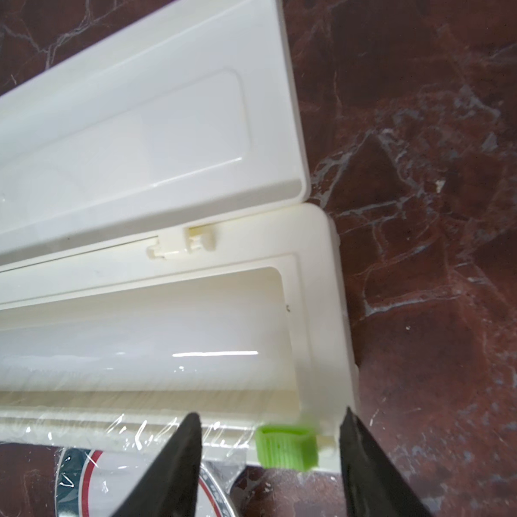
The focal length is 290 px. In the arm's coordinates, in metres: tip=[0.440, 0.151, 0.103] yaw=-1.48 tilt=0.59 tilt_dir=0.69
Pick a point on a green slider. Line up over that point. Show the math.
Green slider: at (285, 447)
Going straight down, the gripper lands at: (322, 349)
Offset right in the picture: about 0.003 m
Offset up in the picture: about -0.009 m
Picture right, in the arm's axes = (cos(yaw), sin(yaw)) = (cos(-1.48), sin(-1.48)) = (0.091, -0.996)
Picture up, in the arm's axes = (-sin(yaw), cos(yaw)) = (0.996, 0.091)
Move = offset right * picture right + offset up * picture up = 0.003 * (0.091, -0.996) + (-0.009) * (0.996, 0.091) = (-0.009, -0.004) m
Goal = tip + move = (0.440, 0.151) + (-0.009, -0.004) = (0.431, 0.147) m
Length of the move = sqrt((-0.009)^2 + (-0.004)^2) = 0.010 m
Lined up to begin with (within 0.02 m)? 0.010 < 0.02, so yes
